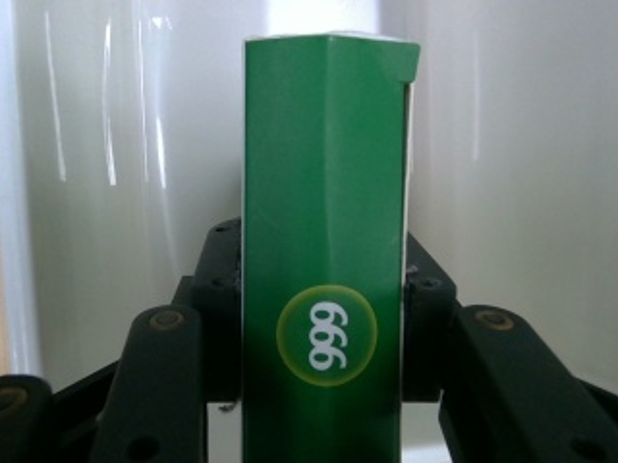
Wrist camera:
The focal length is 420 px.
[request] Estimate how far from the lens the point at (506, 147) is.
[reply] In this image, the depth of the point at (506, 147) is roughly 0.244 m.
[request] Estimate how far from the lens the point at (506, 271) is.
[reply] In this image, the depth of the point at (506, 271) is roughly 0.250 m.
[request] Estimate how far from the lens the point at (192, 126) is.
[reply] In this image, the depth of the point at (192, 126) is roughly 0.218 m.
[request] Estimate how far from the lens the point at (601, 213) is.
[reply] In this image, the depth of the point at (601, 213) is roughly 0.251 m.
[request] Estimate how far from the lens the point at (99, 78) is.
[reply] In this image, the depth of the point at (99, 78) is roughly 0.205 m.
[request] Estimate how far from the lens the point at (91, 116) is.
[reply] In this image, the depth of the point at (91, 116) is roughly 0.206 m.
